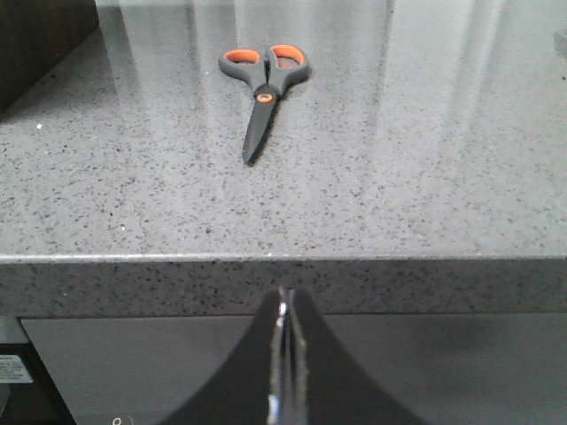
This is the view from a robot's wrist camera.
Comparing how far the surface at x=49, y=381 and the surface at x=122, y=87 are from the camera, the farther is the surface at x=122, y=87.
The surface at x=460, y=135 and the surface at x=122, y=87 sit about 26.0 cm from each other.
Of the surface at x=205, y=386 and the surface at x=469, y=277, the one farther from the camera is the surface at x=469, y=277.
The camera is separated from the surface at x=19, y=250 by 19.9 cm.
